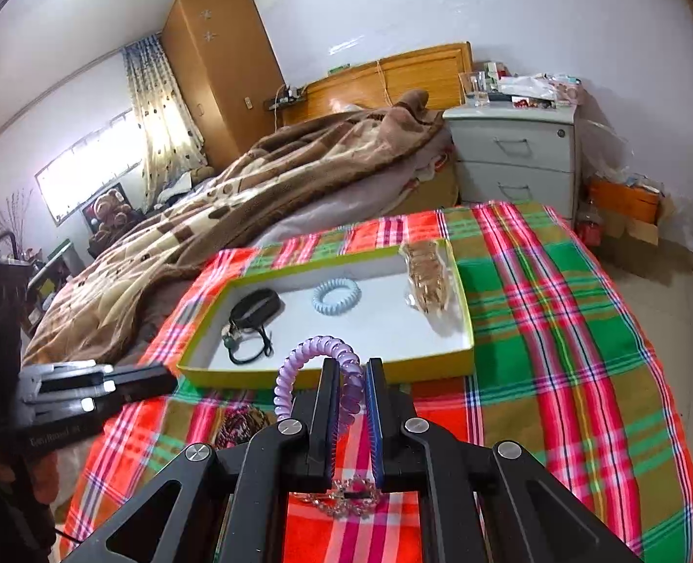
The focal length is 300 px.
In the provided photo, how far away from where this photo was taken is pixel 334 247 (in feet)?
1.35

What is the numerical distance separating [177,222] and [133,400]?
3.509 ft

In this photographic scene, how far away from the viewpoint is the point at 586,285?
222 millimetres

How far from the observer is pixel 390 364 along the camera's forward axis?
7.96 inches

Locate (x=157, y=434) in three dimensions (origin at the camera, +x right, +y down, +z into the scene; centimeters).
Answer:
(-19.6, 15.5, 23.5)

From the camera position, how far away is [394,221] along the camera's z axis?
0.42m

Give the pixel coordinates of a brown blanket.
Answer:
(279, 180)

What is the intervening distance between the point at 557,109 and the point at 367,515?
95.1cm

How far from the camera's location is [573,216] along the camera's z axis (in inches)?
27.48

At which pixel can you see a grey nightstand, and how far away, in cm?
(512, 156), 70.8 cm

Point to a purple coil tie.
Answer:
(317,360)

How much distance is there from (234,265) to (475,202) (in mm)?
776

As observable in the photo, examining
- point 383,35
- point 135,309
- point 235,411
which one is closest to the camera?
point 235,411

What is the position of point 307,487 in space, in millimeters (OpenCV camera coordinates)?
(-10, 52, 63)

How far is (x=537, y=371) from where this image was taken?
18.4cm

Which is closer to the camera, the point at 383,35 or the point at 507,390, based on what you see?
the point at 507,390

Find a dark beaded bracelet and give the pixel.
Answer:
[240, 424]

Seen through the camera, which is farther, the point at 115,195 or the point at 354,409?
the point at 115,195

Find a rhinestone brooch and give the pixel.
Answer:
(347, 495)

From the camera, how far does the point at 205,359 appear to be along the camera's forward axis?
30.4 centimetres

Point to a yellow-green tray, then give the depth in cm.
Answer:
(466, 351), 18.7 cm

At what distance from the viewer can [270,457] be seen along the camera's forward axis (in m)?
0.06

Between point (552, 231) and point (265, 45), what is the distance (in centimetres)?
234.6
